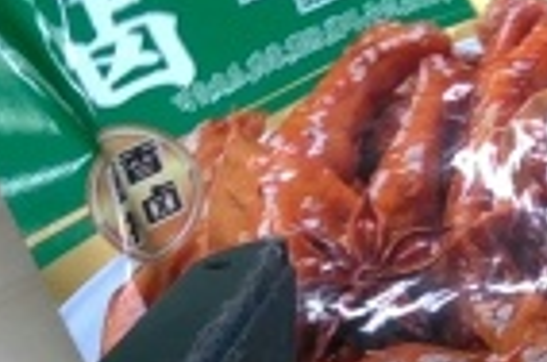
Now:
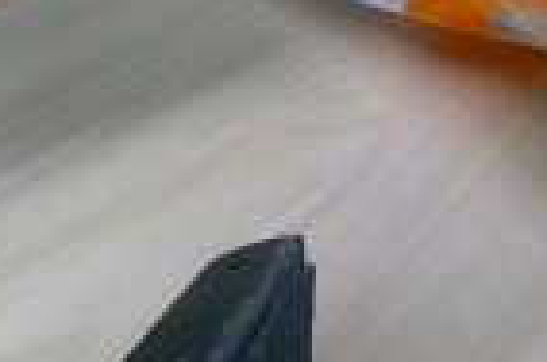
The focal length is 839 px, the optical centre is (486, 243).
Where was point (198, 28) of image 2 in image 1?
hidden
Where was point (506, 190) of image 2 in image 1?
hidden
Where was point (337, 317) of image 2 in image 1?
out of view
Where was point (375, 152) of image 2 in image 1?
hidden
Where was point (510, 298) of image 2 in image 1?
hidden
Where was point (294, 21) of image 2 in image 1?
hidden
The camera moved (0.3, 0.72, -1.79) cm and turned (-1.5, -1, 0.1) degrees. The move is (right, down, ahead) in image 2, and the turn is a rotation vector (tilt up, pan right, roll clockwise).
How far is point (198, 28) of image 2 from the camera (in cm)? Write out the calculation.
Match in image 1: hidden, so can't triangulate
Estimated depth ≈ 27.3 cm
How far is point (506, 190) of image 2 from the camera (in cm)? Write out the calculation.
Match in image 1: hidden, so can't triangulate
Estimated depth ≈ 23.7 cm
